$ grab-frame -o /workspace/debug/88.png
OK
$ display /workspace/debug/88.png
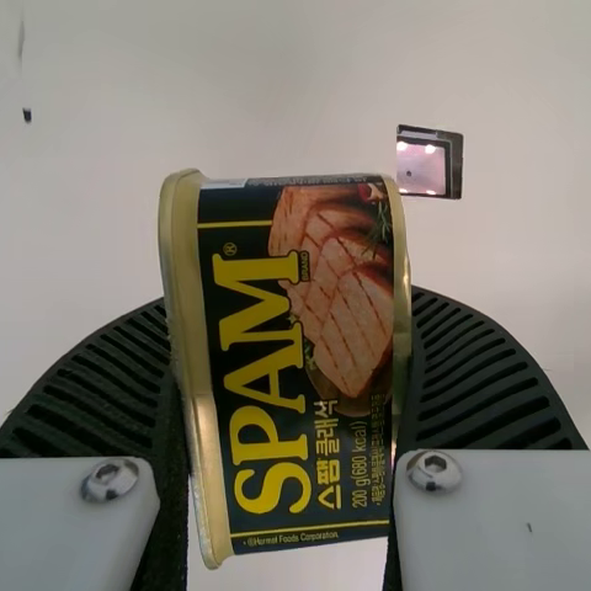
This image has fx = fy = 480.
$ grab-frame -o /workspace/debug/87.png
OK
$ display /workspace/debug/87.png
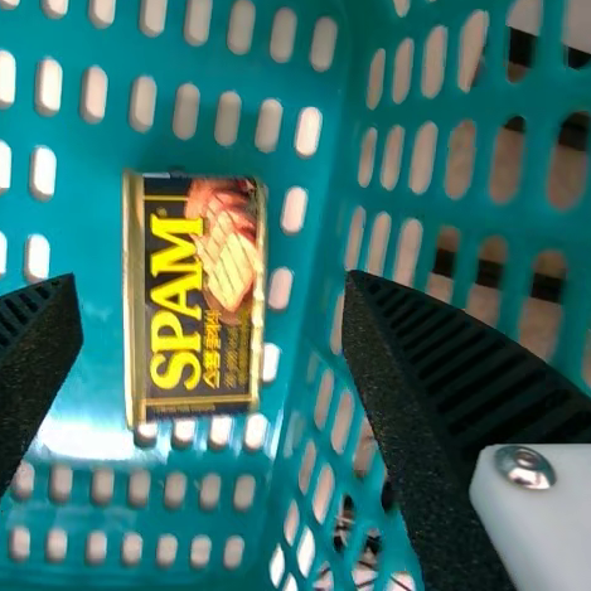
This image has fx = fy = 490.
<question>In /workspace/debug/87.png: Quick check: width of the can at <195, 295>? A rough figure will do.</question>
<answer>It measures about 46 mm.</answer>
